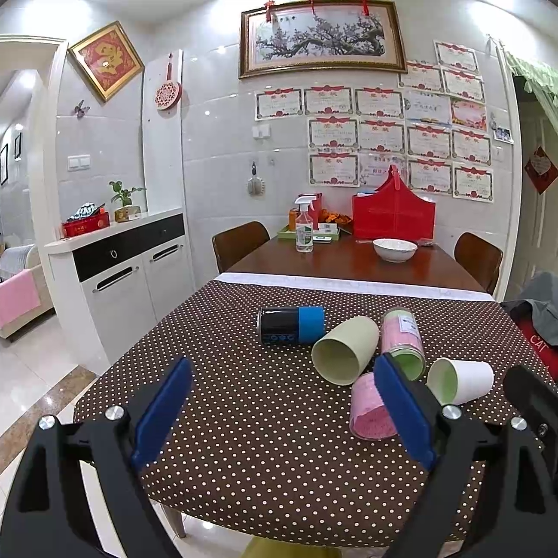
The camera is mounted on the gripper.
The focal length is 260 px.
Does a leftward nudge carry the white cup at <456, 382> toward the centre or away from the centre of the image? toward the centre
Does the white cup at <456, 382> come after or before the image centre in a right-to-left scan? before
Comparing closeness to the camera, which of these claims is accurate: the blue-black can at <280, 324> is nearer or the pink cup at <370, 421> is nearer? the pink cup is nearer
